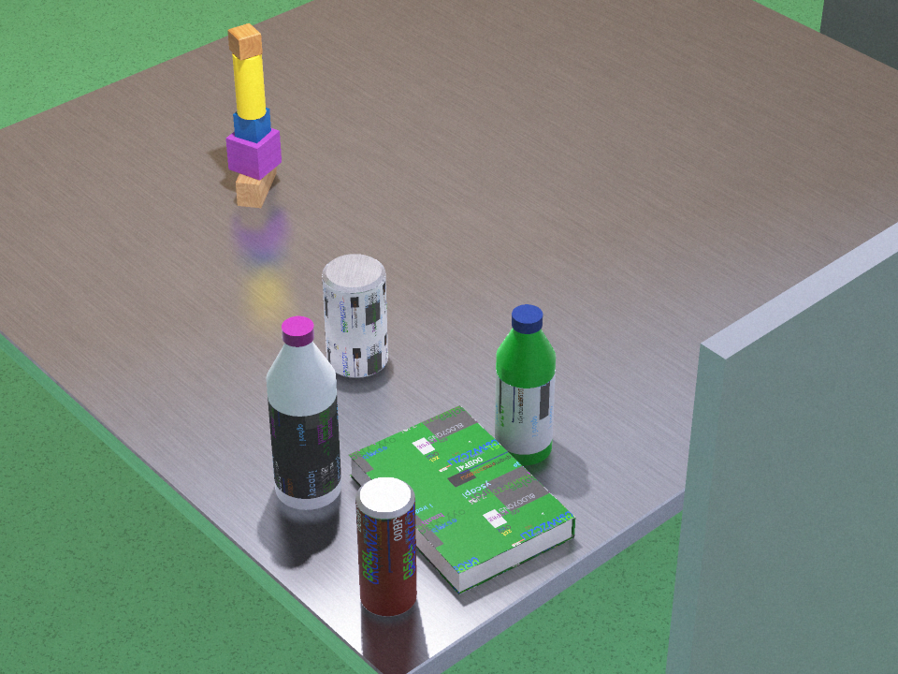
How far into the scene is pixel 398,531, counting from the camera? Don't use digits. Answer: one hundred sixty-six centimetres
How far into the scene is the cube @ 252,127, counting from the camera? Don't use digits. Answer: two hundred twenty centimetres
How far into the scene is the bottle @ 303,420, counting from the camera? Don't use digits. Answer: one hundred seventy-seven centimetres
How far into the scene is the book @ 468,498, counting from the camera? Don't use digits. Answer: one hundred eighty-one centimetres
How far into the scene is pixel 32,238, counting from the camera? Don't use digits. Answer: two hundred twenty centimetres
